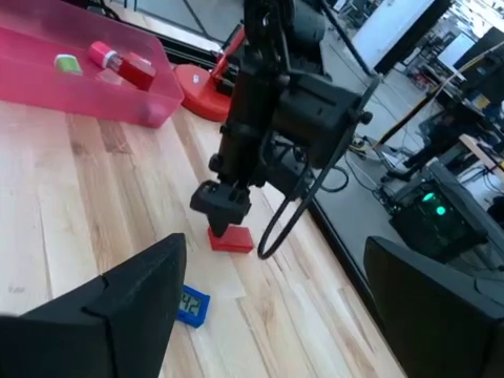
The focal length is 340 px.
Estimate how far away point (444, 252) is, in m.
2.652
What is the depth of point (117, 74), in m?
0.563
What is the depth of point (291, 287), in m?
0.485
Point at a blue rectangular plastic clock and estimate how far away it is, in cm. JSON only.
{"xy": [192, 313], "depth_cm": 36.0}
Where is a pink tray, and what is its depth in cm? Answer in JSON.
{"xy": [36, 29], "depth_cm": 53.0}
